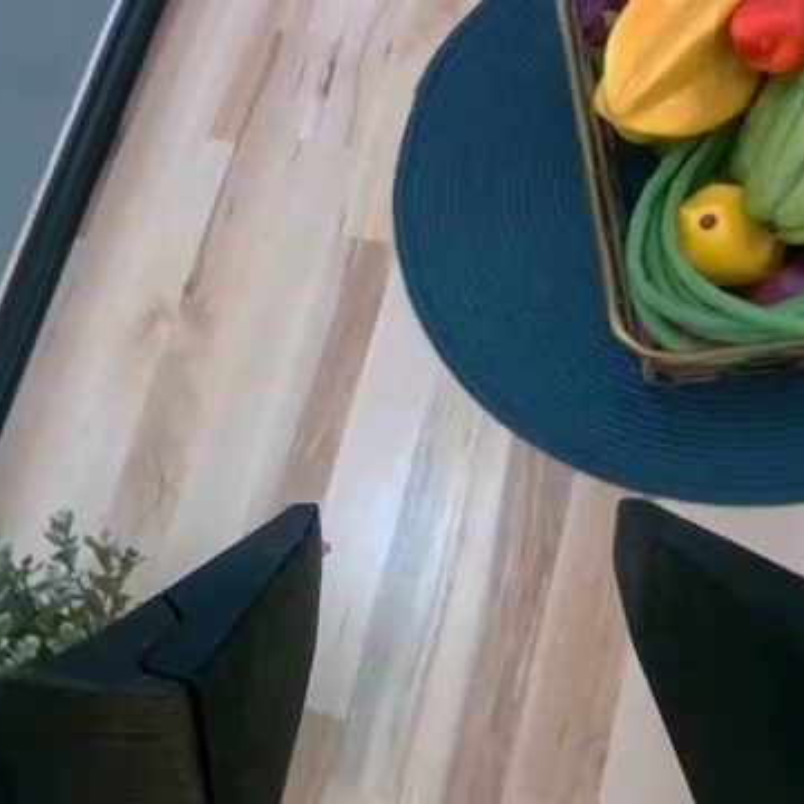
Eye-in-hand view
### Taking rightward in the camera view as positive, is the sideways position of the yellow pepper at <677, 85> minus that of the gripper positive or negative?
Positive

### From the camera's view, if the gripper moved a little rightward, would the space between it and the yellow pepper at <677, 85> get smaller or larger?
Smaller

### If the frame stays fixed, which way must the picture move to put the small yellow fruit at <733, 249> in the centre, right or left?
Left

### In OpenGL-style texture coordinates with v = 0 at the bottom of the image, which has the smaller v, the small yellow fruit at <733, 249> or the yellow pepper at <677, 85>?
The small yellow fruit

